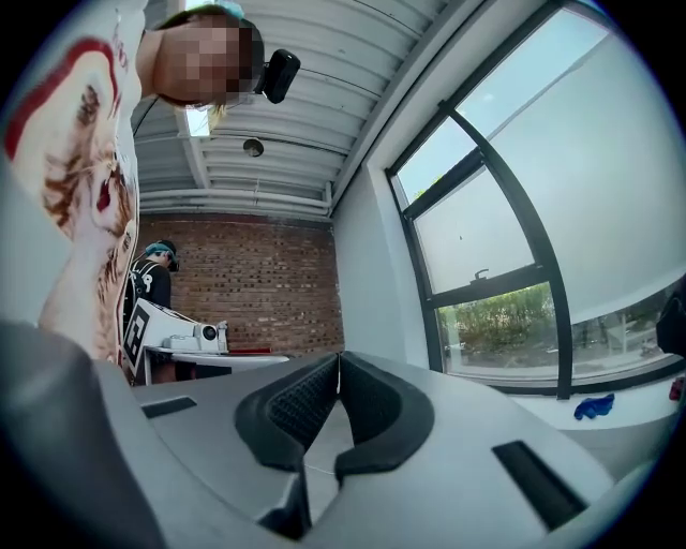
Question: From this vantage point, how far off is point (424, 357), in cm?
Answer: 114.3 cm.

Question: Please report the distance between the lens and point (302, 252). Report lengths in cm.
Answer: Roughly 232.3 cm.

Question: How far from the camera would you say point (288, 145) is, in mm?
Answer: Close to 1647 mm.

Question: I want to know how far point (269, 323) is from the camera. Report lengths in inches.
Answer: The camera is 73.2 in from point (269, 323).

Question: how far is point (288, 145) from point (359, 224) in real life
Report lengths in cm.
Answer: About 133.2 cm apart.

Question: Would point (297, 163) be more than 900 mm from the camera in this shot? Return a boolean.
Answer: true

